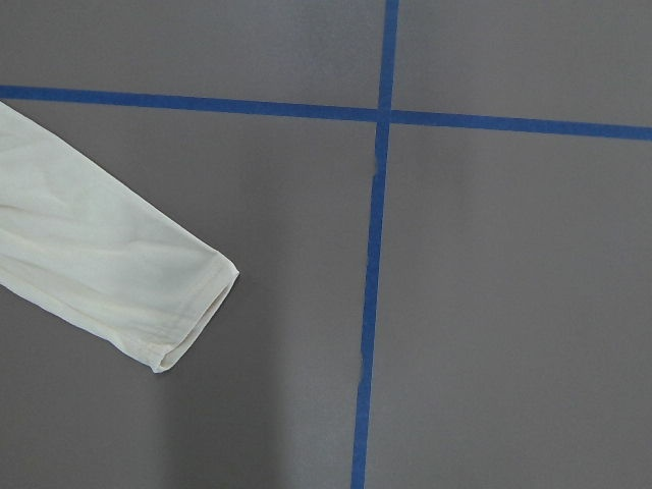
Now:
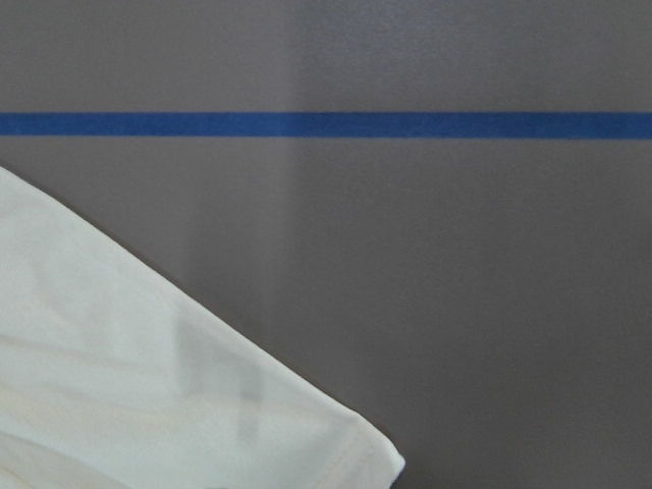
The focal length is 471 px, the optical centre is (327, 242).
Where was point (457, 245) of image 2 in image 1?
[271, 168]
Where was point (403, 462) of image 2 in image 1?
[238, 272]
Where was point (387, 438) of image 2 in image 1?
[231, 261]
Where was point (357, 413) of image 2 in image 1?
[217, 250]
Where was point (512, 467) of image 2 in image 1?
[293, 277]
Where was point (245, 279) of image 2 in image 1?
[162, 183]
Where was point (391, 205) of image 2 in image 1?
[239, 147]
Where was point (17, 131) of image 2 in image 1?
[35, 97]
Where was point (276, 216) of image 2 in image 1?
[180, 150]
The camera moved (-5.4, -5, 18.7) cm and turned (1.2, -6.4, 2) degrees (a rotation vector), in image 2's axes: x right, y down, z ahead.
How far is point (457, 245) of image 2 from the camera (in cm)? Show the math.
Same point in image 1: (271, 168)
Lens distortion: small
Without the rotation = (271, 168) rotated by (-1.2, 6.4, -2) degrees = (322, 180)
Disparity in x = 322 - 457 = -135 px
Pixels from centre = 322 - 327 = -5 px
Depth = (focal length * move right - pixels from centre * move ahead) / disparity = (471 * (-5.4) - (-5) * 18.7) / (-135) = (-2543.4 - (-93.5)) / (-135) = -2449.9 / (-135) = 18.1 cm
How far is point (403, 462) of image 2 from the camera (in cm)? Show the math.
Same point in image 1: (238, 272)
Lens distortion: small
Without the rotation = (238, 272) rotated by (-1.2, 6.4, -2) degrees = (293, 284)
Disparity in y = 284 - 462 = -178 px
Pixels from centre = 284 - 242 = 42 px
Depth = (focal length * move down - pixels from centre * move ahead) / disparity = (471 * (-5) - 42 * 18.7) / (-178) = (-2355 - 785.4) / (-178) = -3140.4 / (-178) = 17.6 cm
